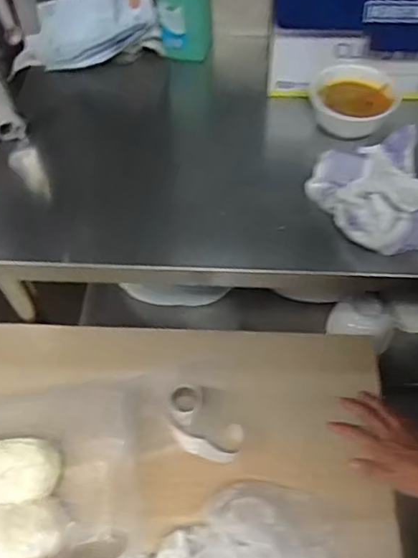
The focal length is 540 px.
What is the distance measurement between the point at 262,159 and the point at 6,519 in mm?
558

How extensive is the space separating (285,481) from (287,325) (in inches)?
14.44

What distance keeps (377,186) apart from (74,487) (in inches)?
20.32

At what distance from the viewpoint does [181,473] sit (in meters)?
0.669

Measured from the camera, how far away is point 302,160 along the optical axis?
77.7 centimetres

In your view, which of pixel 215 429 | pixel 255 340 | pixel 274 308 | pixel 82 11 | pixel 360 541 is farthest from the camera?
pixel 274 308

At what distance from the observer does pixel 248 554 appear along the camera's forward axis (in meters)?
0.567

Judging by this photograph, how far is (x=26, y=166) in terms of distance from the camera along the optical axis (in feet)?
2.605

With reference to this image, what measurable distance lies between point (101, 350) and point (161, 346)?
0.269 feet

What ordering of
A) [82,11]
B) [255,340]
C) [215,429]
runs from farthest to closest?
[82,11] > [255,340] > [215,429]

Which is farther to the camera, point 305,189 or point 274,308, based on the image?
point 274,308

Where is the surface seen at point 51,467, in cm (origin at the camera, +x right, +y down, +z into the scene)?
(-18.4, 22.1, 63.8)

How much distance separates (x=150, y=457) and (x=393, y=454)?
11.70 inches

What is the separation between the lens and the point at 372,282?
64.7cm

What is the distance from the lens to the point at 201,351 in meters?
0.752

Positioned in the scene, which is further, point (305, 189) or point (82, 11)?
point (82, 11)

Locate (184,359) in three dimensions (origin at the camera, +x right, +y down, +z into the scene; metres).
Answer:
(-0.033, 0.112, 0.745)

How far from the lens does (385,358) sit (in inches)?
37.81

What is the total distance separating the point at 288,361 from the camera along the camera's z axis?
0.737 meters

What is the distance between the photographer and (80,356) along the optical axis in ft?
2.471

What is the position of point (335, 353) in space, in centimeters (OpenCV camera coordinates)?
(17.6, 10.3, 74.0)

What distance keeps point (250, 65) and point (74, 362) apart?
0.575 metres

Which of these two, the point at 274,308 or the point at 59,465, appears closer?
the point at 59,465
